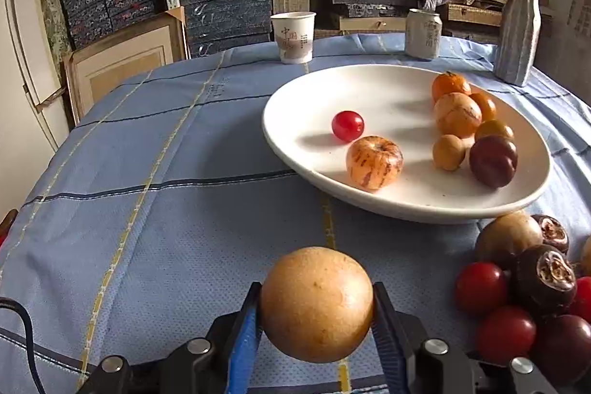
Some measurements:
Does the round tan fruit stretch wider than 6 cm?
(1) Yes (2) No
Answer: (2) No
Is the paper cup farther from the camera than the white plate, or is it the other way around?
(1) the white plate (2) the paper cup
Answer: (2) the paper cup
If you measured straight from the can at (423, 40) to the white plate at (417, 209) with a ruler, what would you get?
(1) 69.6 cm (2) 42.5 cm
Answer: (2) 42.5 cm
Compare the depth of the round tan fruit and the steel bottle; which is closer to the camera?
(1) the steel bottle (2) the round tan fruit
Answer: (2) the round tan fruit
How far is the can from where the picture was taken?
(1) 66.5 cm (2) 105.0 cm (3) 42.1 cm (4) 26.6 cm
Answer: (3) 42.1 cm
